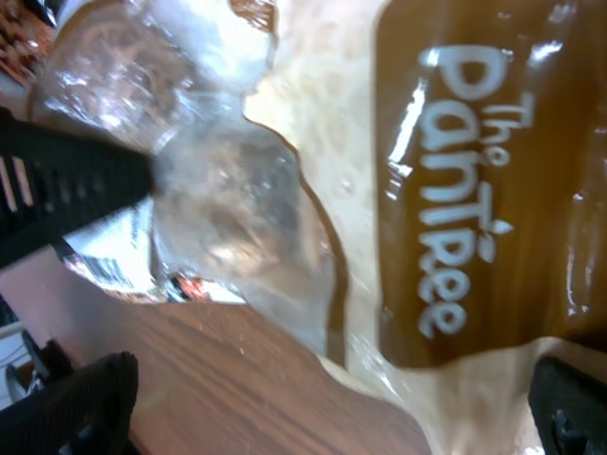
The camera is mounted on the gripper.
The spot at (558, 230) sits 8 centimeters from the camera.
Measured from the camera, the spot at (472, 416) is 11 centimeters away.
The camera's distance to the spot at (278, 397) comes out to 18 centimeters.
The spot at (278, 397) and the spot at (484, 436) sit about 9 centimeters from each other.
Comparing the spot at (367, 271) with the spot at (91, 25), the nearer to the camera is the spot at (367, 271).
The z-distance from the camera to the spot at (568, 53) is 7 centimeters.
From the viewpoint of this photo, the spot at (484, 436) is 11 centimeters away.
